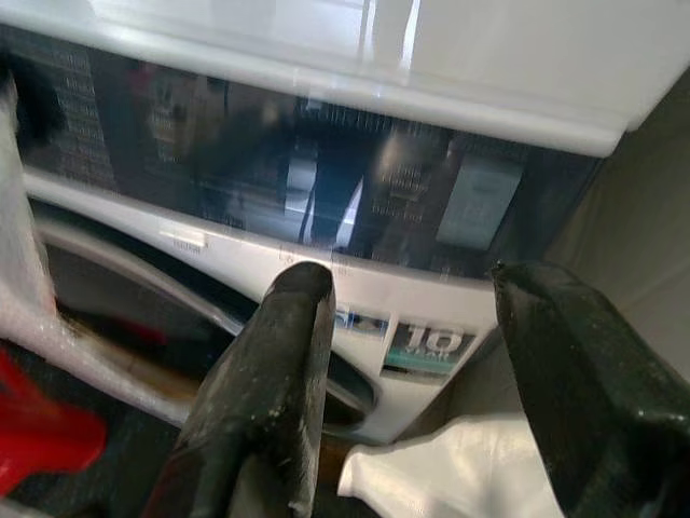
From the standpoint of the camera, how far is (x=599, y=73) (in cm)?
14.8

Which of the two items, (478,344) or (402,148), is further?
(478,344)

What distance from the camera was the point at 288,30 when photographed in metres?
0.160

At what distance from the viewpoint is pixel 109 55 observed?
190mm

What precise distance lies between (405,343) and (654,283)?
170 millimetres

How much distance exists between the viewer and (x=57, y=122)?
22.0 centimetres

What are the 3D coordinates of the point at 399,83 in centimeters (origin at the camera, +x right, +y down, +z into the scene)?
(2.2, -6.6, 16.6)

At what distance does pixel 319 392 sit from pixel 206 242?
0.207 m

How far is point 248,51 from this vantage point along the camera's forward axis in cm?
17.1

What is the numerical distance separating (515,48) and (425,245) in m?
0.101

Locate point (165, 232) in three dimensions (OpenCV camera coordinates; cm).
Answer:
(-10.6, -1.5, 26.4)

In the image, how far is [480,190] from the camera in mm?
192

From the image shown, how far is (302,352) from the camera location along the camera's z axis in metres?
0.063

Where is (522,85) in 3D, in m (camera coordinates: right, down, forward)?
(0.065, -0.062, 0.157)

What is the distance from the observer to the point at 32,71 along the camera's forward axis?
0.202 meters

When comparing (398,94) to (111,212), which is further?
(111,212)

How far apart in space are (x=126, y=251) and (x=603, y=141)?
0.261 m

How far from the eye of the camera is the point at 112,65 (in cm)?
19.4

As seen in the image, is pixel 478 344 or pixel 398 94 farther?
pixel 478 344

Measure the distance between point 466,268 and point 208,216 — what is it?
0.469 ft

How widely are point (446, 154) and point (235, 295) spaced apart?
17.1 cm
